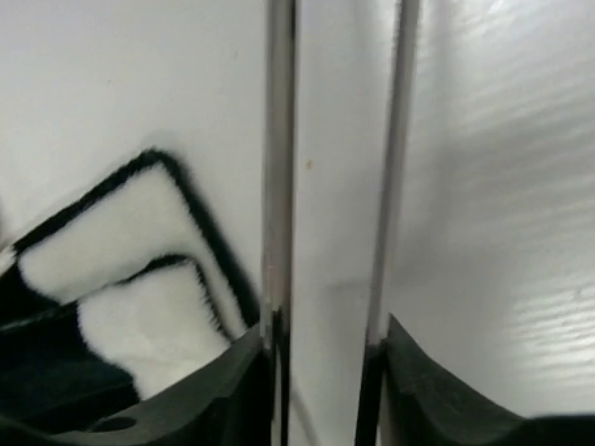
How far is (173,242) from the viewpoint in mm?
195

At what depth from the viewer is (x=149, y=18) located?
0.188 metres

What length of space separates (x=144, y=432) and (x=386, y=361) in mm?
54

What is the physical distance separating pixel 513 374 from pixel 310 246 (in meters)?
0.085

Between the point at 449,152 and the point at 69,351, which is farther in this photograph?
the point at 69,351

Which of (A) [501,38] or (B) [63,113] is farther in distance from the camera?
(B) [63,113]

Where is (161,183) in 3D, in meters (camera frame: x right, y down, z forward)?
(-0.049, -0.014, 0.194)

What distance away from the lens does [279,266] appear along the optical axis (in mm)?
189

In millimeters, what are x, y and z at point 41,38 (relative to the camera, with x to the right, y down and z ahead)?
(-94, -68, 204)

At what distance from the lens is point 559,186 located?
15.5 centimetres

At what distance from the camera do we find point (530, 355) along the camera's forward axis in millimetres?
170

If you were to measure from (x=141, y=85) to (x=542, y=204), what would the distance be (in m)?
0.144

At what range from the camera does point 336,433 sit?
7.93 inches

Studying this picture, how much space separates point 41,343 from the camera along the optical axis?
22.4cm

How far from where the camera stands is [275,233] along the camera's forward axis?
18.7cm

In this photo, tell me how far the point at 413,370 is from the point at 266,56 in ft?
0.397

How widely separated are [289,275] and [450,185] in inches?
2.61

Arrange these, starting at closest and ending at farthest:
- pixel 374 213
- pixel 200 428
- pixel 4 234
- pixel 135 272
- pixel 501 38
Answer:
pixel 200 428
pixel 501 38
pixel 374 213
pixel 135 272
pixel 4 234

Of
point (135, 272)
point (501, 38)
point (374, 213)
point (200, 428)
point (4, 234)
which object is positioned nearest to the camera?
point (200, 428)

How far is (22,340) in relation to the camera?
0.750 feet

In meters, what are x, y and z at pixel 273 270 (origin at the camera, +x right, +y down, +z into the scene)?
(-0.008, 0.017, 0.190)

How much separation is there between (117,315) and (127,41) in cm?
10.2

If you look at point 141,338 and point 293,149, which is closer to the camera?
point 293,149
